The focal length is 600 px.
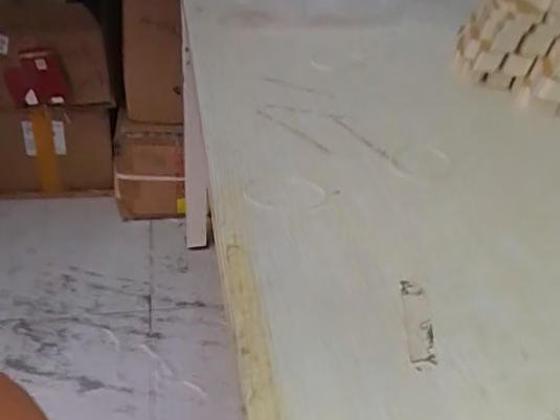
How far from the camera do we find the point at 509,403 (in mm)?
326

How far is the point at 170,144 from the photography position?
4.870 feet

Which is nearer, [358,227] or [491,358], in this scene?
[491,358]

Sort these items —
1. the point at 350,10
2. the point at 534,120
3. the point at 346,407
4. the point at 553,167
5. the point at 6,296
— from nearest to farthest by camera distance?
the point at 346,407 → the point at 553,167 → the point at 534,120 → the point at 350,10 → the point at 6,296

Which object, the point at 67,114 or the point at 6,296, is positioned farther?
the point at 67,114

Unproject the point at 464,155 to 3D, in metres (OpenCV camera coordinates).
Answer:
(0.167, -0.049, 0.543)

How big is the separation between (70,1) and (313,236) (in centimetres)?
117.5

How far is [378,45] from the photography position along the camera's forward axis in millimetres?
720

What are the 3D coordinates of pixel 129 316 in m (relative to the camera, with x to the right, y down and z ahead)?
(-0.333, 0.236, 1.328)

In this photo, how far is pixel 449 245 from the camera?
430 millimetres

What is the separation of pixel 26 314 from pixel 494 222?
1134 mm

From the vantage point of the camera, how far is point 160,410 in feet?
3.75

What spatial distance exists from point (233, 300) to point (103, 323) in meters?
1.02

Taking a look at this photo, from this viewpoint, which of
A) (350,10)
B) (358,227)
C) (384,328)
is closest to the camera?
(384,328)

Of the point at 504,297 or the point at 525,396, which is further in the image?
the point at 504,297

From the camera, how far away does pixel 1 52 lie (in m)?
1.50

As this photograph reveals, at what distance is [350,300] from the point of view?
378 mm

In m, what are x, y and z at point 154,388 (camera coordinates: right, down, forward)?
(-0.246, 0.348, 1.179)

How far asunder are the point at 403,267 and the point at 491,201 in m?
0.12

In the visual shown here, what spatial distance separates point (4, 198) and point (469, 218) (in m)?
1.54

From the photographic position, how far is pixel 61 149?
5.341 ft

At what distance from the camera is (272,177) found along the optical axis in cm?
48.3

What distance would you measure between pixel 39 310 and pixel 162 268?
1.017 ft
